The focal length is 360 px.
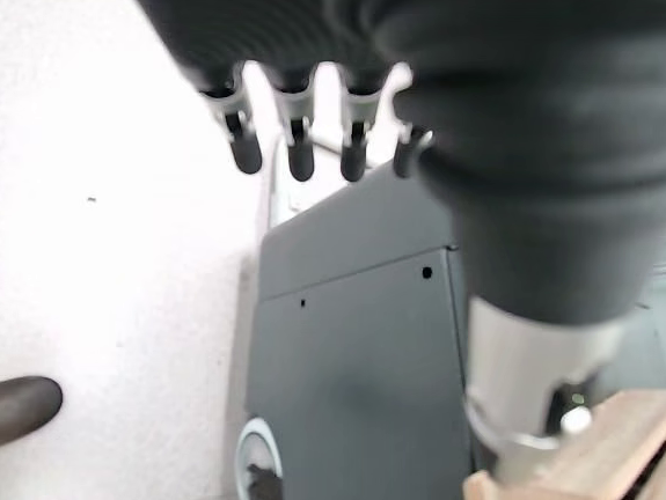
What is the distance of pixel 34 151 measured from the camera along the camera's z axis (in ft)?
1.767

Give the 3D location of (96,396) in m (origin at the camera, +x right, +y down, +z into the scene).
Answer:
(-0.311, 0.194, 0.476)

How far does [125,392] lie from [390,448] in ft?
1.277

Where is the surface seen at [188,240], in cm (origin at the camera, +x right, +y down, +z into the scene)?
(-24.6, -1.5, 62.5)

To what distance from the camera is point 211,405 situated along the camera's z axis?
0.553m

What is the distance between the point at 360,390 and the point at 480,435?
0.887ft

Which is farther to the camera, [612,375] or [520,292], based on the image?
[612,375]

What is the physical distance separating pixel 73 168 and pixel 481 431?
655 millimetres

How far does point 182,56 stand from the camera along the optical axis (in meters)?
0.085

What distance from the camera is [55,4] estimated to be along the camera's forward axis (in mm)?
631

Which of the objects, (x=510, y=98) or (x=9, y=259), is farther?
(x=9, y=259)

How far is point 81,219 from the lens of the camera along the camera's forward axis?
54.3 centimetres

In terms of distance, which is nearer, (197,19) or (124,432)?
(197,19)

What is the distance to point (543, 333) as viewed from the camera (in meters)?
0.066

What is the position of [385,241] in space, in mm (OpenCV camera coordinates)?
(54, -9, 374)

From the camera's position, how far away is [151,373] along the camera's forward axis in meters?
0.522

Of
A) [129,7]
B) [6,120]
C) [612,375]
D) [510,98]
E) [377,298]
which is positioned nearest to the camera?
[510,98]

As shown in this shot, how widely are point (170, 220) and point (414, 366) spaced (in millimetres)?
489

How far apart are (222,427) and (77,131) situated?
1.665 ft

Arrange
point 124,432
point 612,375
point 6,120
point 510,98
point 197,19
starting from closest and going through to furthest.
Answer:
point 510,98 → point 197,19 → point 612,375 → point 124,432 → point 6,120

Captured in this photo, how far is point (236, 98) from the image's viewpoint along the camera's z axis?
0.125 meters

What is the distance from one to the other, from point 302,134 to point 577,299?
134mm

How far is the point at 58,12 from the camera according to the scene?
2.067ft
